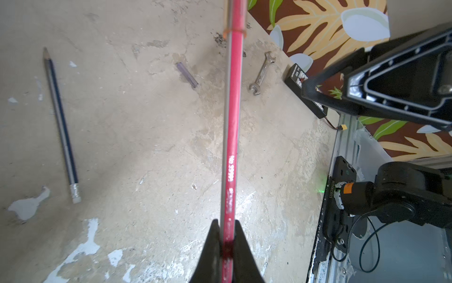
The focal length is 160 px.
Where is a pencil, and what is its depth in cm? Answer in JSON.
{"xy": [47, 60], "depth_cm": 19.7}
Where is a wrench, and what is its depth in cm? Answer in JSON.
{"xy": [270, 59], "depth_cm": 40.6}
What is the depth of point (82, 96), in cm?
20.5
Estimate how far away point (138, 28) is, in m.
0.27
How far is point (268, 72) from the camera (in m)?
0.40
